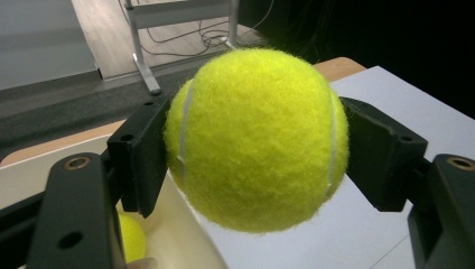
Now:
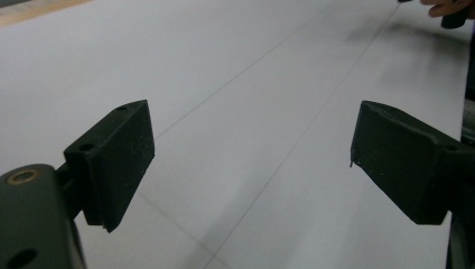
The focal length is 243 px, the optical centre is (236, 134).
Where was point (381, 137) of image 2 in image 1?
on the gripper
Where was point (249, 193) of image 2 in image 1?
out of view
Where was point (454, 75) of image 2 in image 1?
out of view
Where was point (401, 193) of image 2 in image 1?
on the gripper
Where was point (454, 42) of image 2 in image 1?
out of view
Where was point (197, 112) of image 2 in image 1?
out of view
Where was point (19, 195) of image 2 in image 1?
on the gripper
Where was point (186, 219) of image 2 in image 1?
out of view
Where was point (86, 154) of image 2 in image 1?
on the gripper
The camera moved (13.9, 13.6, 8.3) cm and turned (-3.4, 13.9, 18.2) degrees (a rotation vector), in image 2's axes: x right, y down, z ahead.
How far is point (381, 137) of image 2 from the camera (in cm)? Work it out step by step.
In image 1: it moves with the camera, so can't triangulate
Estimated depth: about 8.3 cm
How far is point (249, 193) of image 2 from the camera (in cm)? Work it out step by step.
In image 1: out of view, so can't triangulate
Estimated depth: about 15.6 cm
